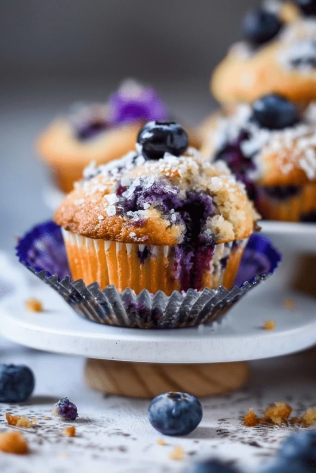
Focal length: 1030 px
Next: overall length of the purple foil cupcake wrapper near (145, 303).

That's around 8.2 centimeters.

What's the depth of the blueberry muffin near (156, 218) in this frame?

33.0 centimeters, roughly.

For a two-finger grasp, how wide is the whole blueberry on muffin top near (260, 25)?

Around 1.7 centimeters, I'd say.

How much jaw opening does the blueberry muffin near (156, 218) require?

It measures about 6.4 centimeters.

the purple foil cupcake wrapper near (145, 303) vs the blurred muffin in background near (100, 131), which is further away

The blurred muffin in background.

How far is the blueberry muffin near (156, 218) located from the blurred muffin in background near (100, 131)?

The distance is about 19.3 centimeters.

